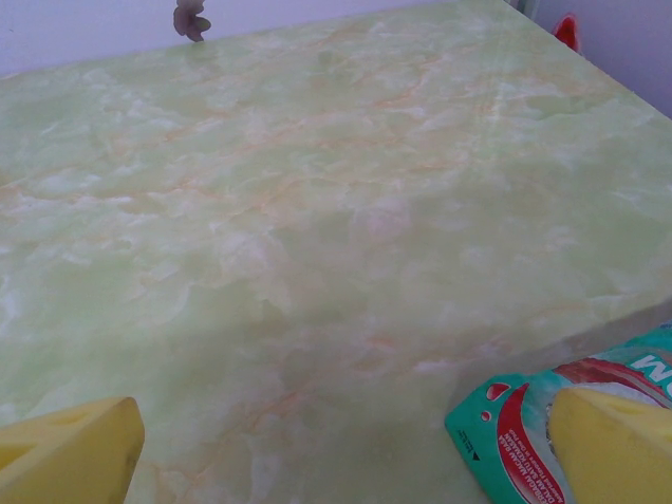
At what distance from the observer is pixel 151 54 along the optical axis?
381 millimetres

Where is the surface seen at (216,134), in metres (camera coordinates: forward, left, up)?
(0.287, 0.084, 0.082)

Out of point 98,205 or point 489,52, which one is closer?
point 98,205

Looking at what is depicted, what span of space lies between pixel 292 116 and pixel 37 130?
0.194 metres

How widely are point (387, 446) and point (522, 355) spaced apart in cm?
6.7

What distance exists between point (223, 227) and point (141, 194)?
0.214ft

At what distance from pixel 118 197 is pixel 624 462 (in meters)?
0.267

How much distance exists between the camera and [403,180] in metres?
0.243

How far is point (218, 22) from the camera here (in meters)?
0.385

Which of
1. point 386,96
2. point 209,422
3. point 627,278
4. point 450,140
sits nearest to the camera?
point 209,422

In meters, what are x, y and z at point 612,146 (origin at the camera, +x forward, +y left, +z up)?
(0.250, -0.170, 0.065)

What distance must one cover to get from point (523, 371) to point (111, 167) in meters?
0.269

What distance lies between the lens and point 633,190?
22.4 cm

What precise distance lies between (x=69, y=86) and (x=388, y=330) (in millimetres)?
353

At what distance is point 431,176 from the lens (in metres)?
0.243

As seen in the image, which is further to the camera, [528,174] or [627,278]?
[528,174]

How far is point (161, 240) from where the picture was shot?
224mm

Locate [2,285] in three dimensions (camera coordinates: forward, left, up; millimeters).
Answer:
(211, 172, -17)

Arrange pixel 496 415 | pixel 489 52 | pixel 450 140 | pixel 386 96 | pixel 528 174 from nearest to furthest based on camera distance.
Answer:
pixel 496 415
pixel 528 174
pixel 450 140
pixel 386 96
pixel 489 52

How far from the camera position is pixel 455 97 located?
0.298m

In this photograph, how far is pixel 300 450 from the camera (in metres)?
0.150

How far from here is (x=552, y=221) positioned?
21.4cm
